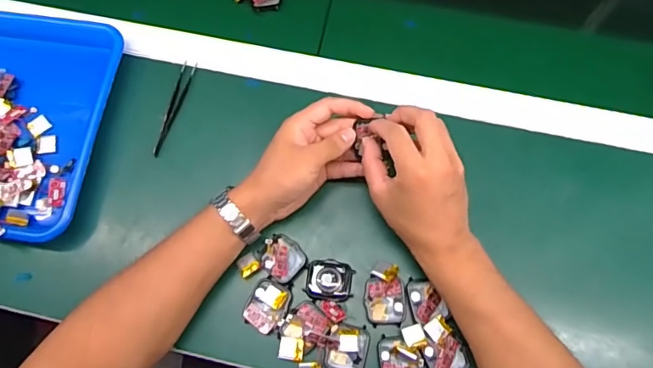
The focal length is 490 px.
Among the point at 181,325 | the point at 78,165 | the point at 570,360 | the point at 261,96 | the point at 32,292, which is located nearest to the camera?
the point at 570,360

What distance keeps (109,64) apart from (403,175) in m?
0.341

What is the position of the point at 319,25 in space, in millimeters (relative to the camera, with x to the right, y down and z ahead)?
(-8, -187, 573)

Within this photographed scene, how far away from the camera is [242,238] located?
44.7cm

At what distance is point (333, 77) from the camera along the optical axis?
57.4cm

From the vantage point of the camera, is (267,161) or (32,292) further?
(32,292)

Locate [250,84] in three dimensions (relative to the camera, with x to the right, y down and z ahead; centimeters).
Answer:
(-8.6, -11.3, 54.9)

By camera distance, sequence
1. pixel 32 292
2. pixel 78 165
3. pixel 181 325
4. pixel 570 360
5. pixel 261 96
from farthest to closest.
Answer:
pixel 32 292
pixel 261 96
pixel 78 165
pixel 181 325
pixel 570 360

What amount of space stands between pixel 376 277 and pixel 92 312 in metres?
0.253

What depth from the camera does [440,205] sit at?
0.405m

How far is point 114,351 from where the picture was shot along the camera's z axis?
406 mm

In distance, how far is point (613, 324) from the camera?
1.499ft

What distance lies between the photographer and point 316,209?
49.9cm

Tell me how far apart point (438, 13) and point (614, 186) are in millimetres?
283

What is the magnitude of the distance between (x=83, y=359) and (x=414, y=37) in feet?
1.628

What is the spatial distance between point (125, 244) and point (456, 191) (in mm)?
330

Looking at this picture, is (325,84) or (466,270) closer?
(466,270)

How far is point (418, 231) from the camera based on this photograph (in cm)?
41.5

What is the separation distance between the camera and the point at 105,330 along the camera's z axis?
1.332 feet

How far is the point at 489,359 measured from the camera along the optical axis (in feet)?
1.319

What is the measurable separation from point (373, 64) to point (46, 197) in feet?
1.313

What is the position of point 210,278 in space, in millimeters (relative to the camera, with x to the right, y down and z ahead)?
(-106, 86, 444)

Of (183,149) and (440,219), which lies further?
(183,149)
